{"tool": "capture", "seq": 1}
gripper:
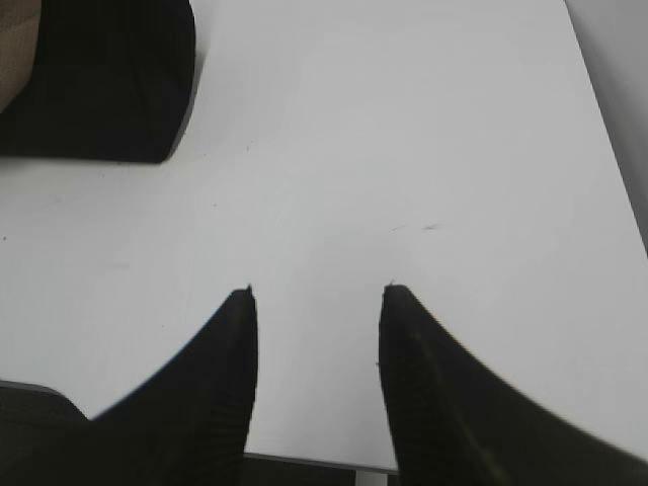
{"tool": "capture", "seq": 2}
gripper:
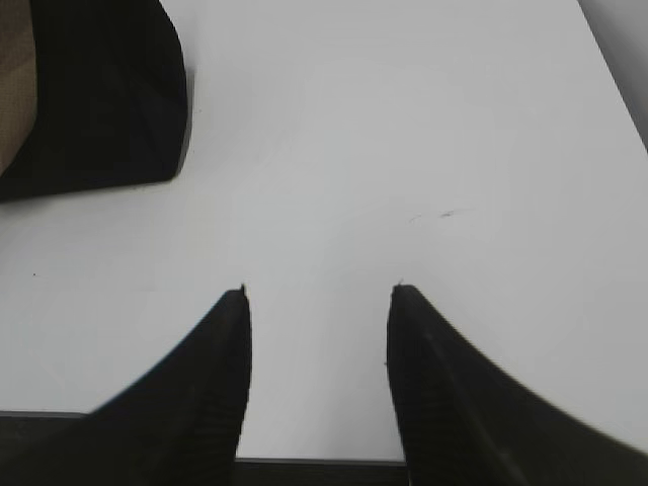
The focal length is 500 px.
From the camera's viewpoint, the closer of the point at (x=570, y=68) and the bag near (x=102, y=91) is the bag near (x=102, y=91).
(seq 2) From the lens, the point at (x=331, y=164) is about 0.407 metres away.
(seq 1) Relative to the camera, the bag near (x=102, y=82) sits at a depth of 0.349 metres.
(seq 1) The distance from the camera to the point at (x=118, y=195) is 0.380 metres.
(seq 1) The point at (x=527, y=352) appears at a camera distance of 0.327 metres.
